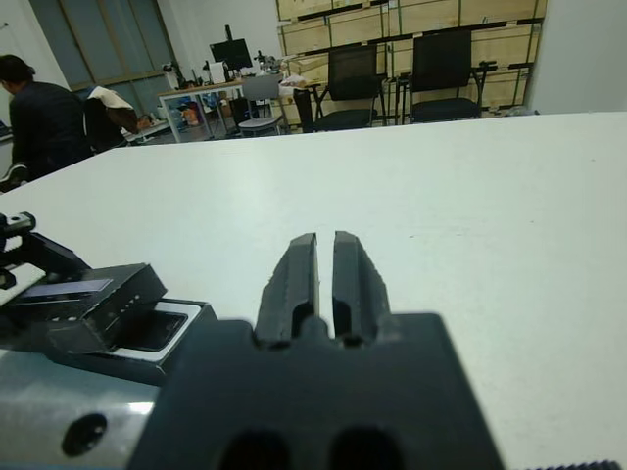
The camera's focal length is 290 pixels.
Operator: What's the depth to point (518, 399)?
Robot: 13.7 cm
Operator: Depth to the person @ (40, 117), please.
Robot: 165.4 cm
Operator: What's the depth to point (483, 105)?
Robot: 223.7 cm
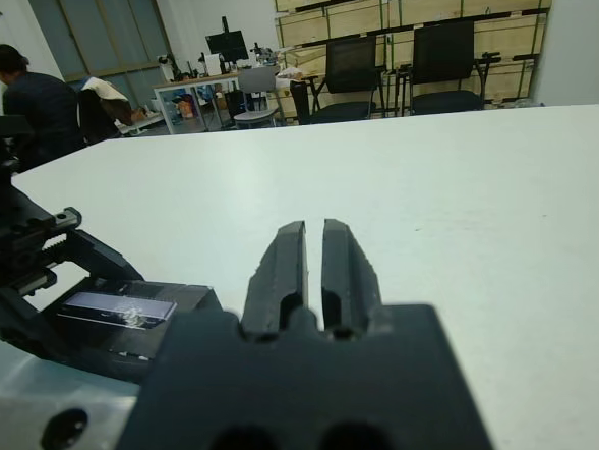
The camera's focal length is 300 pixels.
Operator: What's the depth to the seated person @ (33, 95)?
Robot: 180.0 cm
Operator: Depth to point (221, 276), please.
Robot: 24.0 cm
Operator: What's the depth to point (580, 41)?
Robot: 178.0 cm
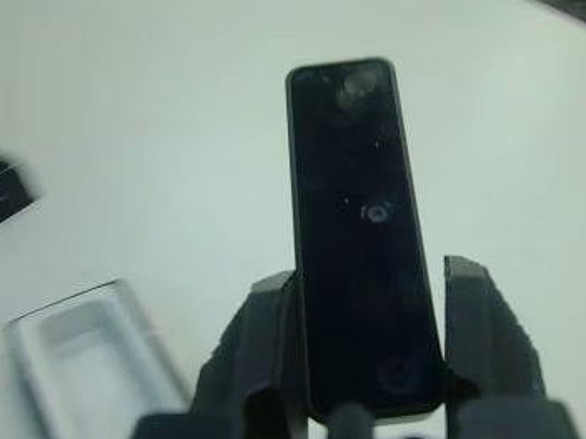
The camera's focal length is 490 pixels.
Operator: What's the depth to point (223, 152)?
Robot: 35.5 cm
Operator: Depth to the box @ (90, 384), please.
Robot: 21.6 cm
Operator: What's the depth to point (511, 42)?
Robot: 48.5 cm
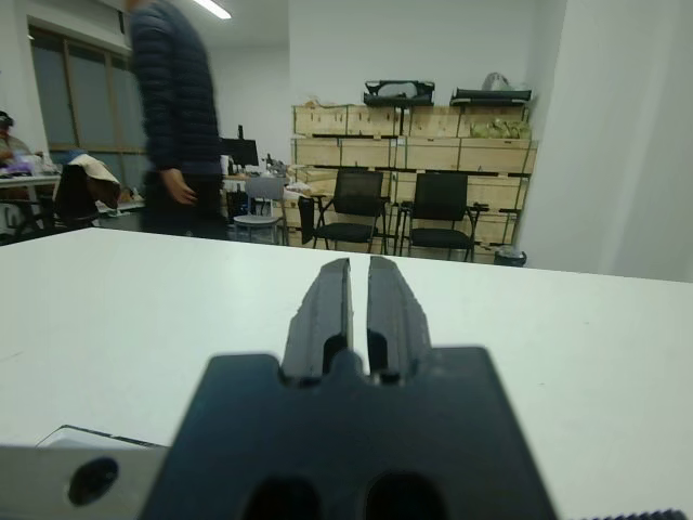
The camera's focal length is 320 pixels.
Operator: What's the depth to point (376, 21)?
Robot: 284.5 cm
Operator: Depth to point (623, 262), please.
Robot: 217.2 cm
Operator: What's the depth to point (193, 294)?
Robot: 43.6 cm
